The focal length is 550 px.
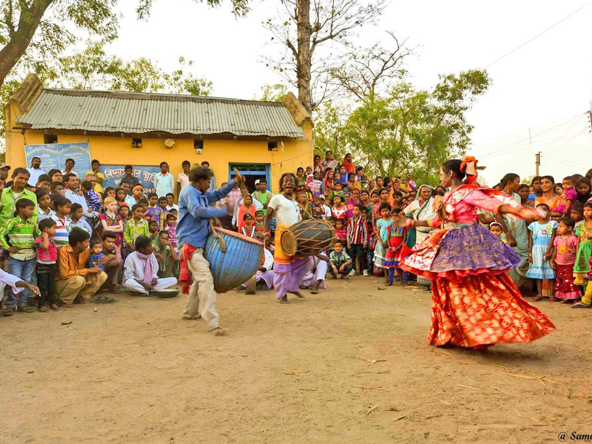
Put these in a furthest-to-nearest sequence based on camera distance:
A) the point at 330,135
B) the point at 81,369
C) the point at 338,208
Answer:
the point at 330,135 > the point at 338,208 > the point at 81,369

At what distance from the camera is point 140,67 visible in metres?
30.6

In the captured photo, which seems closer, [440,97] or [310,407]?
[310,407]

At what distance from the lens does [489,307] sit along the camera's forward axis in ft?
15.6

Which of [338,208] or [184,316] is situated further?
[338,208]

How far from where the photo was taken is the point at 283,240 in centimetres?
799

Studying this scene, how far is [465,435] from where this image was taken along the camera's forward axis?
321 centimetres

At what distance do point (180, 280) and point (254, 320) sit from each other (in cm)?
103

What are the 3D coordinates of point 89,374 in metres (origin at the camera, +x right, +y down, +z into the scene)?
(-1.72, 1.27, 4.51)

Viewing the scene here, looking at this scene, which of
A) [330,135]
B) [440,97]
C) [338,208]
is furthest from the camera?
[330,135]

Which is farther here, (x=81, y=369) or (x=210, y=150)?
(x=210, y=150)

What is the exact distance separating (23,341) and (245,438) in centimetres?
359

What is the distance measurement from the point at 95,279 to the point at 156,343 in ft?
11.2

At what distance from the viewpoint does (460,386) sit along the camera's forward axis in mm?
3980

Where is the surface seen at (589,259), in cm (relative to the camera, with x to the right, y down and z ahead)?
(407, 53, 766)

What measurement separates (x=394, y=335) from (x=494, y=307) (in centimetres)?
129

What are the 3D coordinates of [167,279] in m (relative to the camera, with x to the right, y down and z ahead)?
(-2.24, 0.99, 9.45)

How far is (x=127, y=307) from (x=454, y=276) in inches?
198

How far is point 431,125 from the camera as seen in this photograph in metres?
22.3

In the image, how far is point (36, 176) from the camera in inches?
484

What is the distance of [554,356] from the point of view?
4.88 m

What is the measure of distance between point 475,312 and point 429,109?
18.7m

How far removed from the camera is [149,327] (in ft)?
21.1
